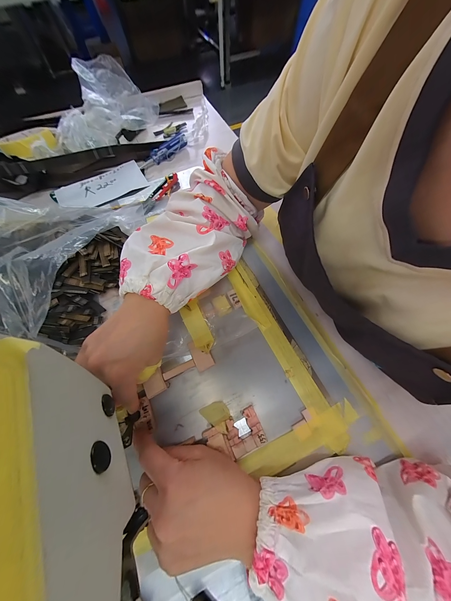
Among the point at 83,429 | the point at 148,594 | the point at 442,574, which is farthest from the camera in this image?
the point at 148,594

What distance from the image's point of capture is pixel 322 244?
19.2cm

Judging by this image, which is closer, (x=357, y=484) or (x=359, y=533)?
(x=359, y=533)

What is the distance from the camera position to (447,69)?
0.345 feet

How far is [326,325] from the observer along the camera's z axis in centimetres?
26.0

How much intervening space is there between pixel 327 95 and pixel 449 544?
32.9 cm

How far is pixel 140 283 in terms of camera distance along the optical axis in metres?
0.18

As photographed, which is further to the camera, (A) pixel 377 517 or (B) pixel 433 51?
(A) pixel 377 517

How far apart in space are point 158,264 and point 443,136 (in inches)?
8.49

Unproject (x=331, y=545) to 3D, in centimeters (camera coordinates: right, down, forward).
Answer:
(6.9, 16.0, 12.6)

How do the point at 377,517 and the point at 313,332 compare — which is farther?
the point at 313,332

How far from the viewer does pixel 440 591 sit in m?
0.12

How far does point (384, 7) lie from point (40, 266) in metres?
0.36

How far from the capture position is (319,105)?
15.4cm

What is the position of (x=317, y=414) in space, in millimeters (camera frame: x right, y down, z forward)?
(100, 124, 208)

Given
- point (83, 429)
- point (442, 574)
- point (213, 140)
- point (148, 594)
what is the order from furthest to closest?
1. point (213, 140)
2. point (148, 594)
3. point (442, 574)
4. point (83, 429)

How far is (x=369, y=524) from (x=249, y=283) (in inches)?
9.29

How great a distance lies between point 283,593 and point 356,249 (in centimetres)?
25.1

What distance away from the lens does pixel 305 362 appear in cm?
23.2

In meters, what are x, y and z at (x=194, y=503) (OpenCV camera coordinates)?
(-0.023, 0.147, 0.139)

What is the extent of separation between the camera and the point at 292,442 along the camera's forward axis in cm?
20.0

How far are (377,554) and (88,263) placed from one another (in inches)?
14.99

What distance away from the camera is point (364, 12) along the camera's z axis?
0.12 metres
